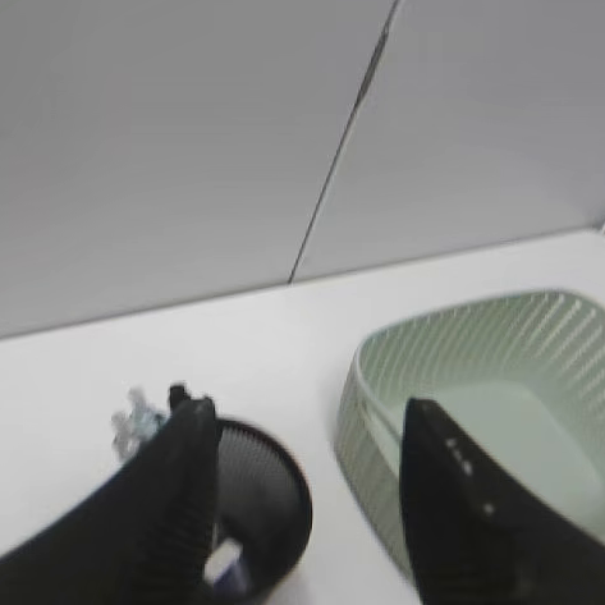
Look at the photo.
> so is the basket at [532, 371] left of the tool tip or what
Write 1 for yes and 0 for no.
0
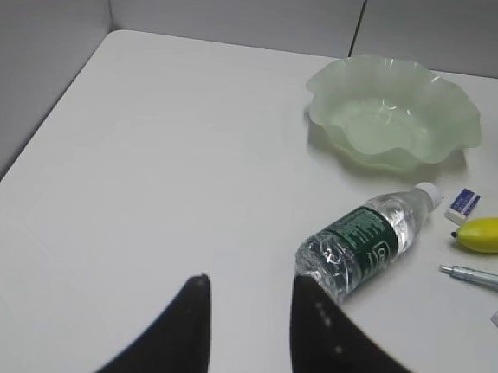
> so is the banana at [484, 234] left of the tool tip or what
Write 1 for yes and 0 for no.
0
